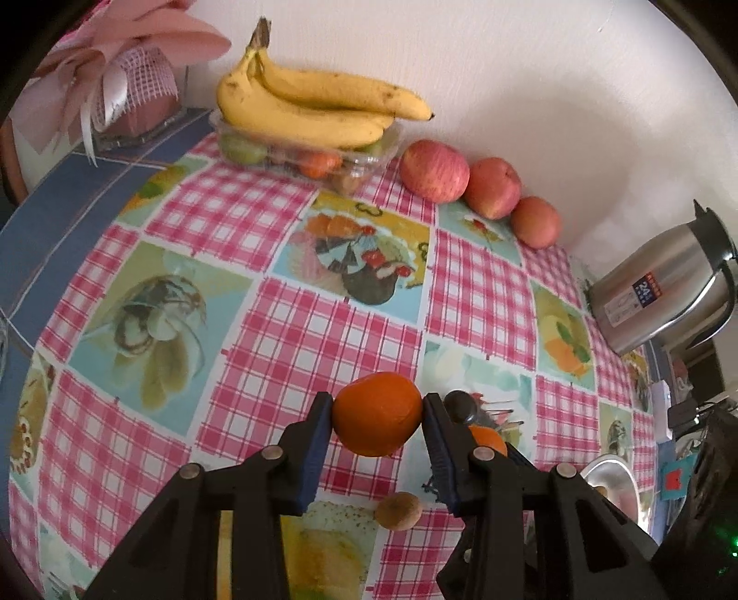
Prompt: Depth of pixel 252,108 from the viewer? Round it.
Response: Around 18 cm.

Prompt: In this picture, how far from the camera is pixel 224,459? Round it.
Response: I'd estimate 13 cm.

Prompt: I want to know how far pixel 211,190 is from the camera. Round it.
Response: Estimated at 21 cm.

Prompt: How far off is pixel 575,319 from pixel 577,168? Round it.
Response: Just about 21 cm.

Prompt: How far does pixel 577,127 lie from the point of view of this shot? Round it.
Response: Close to 22 cm.

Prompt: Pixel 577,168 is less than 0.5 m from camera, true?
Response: yes

